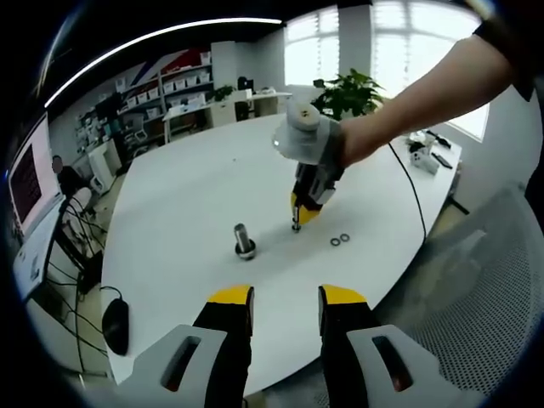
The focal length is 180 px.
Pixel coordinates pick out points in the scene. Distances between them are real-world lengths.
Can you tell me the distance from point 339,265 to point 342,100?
792 millimetres

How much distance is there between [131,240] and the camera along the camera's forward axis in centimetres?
32.1

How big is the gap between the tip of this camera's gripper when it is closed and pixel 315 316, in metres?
0.15

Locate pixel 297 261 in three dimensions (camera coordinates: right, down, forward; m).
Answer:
(0.022, 0.091, 0.293)

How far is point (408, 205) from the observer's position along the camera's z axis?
0.39 meters

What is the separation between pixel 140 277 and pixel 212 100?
3250 millimetres

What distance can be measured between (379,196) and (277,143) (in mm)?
328

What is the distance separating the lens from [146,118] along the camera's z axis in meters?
3.18

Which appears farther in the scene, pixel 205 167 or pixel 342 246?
pixel 205 167

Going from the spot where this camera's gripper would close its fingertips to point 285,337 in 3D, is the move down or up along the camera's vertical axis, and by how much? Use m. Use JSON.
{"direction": "down", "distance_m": 0.124}

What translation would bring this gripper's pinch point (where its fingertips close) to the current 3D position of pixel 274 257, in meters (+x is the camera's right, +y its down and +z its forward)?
(-0.014, 0.035, 0.177)

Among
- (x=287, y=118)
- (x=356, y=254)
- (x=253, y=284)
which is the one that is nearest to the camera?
(x=287, y=118)

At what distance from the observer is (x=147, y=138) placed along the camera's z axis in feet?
10.19

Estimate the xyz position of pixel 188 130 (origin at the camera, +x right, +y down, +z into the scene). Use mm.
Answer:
(-2260, -1817, 3534)

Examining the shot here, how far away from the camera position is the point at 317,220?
0.36 m

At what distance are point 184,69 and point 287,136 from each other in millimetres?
5105

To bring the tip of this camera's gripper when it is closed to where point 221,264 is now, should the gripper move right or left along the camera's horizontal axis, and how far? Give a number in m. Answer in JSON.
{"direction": "left", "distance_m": 0.106}

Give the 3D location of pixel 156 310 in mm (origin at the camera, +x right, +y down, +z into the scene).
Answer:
(-214, 174, 208)

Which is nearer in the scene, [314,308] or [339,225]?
[314,308]

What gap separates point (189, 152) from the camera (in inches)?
27.95

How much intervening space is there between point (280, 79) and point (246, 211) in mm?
4308

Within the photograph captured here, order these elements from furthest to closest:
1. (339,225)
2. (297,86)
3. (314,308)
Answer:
(297,86) → (339,225) → (314,308)

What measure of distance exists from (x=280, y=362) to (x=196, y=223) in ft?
1.04

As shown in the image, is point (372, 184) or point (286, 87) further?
point (286, 87)

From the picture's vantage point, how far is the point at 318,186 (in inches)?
10.21

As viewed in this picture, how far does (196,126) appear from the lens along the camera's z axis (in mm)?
3380

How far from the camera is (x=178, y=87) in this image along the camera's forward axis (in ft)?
10.55
